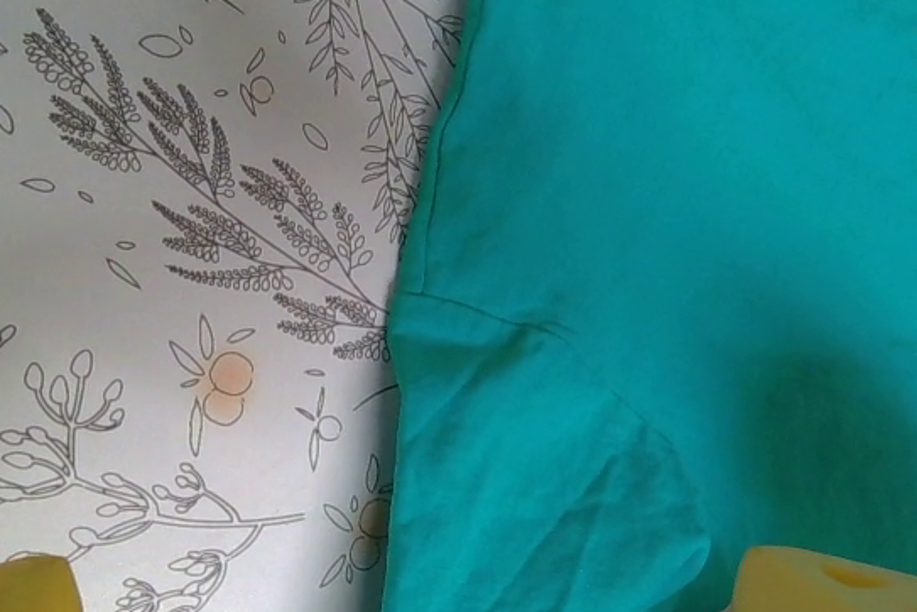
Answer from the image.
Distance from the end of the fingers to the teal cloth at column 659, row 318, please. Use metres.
roughly 0.16 m
